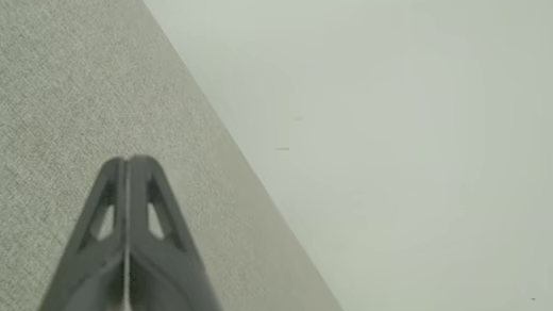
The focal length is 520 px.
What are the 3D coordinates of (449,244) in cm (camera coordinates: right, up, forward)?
(21.8, -11.8, 77.5)

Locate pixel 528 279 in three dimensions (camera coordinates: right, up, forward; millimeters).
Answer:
(325, -167, 810)

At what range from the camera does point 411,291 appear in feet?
2.673

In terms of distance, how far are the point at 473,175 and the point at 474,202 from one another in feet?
0.138

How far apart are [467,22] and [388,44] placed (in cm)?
7.9

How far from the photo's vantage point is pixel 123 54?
374 mm

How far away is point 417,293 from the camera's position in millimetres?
817

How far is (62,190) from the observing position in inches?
9.19

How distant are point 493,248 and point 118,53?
59.9 centimetres

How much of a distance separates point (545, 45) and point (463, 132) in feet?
0.397

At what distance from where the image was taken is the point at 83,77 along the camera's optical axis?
0.988 ft

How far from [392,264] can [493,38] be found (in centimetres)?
32.1

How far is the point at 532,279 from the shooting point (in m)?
0.811

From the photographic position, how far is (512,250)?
2.572ft

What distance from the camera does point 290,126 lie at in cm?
67.5

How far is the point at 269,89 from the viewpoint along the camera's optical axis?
0.650m

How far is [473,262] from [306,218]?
0.754 ft

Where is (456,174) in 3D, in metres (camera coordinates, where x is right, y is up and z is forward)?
(0.211, -0.023, 0.722)
